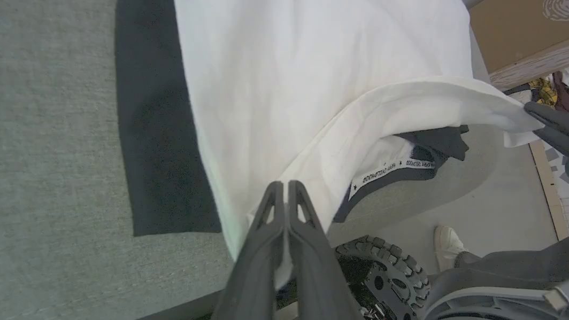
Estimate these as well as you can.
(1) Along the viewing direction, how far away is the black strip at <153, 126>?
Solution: The camera sees the black strip at <153, 126> at a depth of 5.6 inches.
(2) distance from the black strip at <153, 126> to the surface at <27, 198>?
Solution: The segment joining the black strip at <153, 126> and the surface at <27, 198> has a length of 2.4 inches.
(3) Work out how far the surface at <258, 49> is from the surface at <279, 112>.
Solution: The distance from the surface at <258, 49> to the surface at <279, 112> is 1.5 inches.
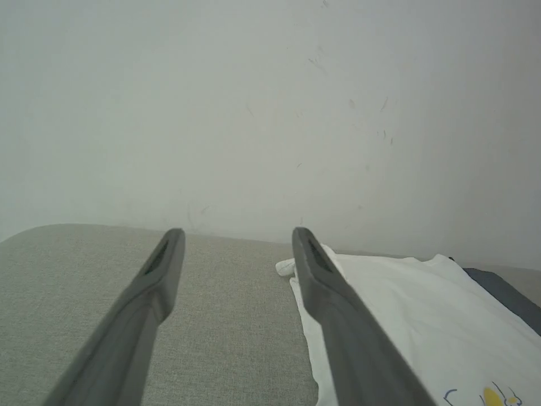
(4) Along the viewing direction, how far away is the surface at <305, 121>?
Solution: The camera sees the surface at <305, 121> at a depth of 22.1 inches.
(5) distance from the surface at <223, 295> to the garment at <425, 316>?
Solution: The segment joining the surface at <223, 295> and the garment at <425, 316> has a length of 9.4 inches.
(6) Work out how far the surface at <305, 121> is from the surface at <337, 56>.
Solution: The distance from the surface at <305, 121> to the surface at <337, 56> is 5.1 inches.
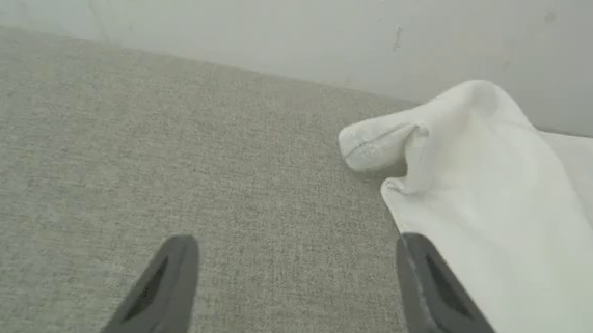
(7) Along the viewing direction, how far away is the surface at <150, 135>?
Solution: The camera sees the surface at <150, 135> at a depth of 8.5 inches.
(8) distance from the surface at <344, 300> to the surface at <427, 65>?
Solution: The segment joining the surface at <344, 300> and the surface at <427, 65> has a length of 14.3 inches.
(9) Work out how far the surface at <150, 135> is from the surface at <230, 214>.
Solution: The distance from the surface at <150, 135> to the surface at <230, 214> is 2.4 inches.
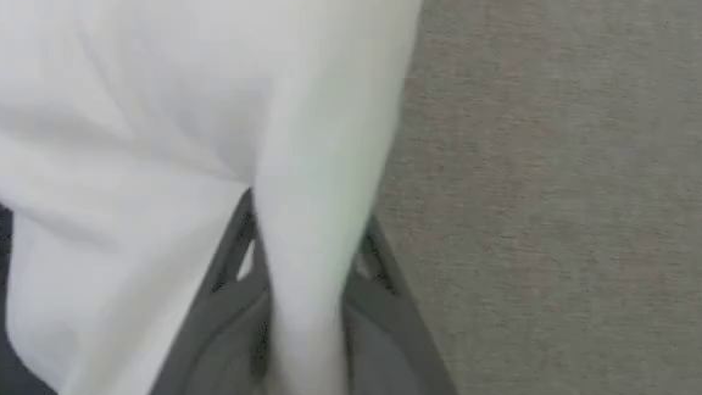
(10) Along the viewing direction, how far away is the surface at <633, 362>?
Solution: The camera sees the surface at <633, 362> at a depth of 8.3 inches.
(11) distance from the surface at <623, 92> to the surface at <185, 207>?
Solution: The segment joining the surface at <623, 92> and the surface at <185, 207> has a length of 7.6 inches.
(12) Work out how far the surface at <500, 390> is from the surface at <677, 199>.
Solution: The distance from the surface at <500, 390> to the surface at <677, 199> is 3.9 inches.
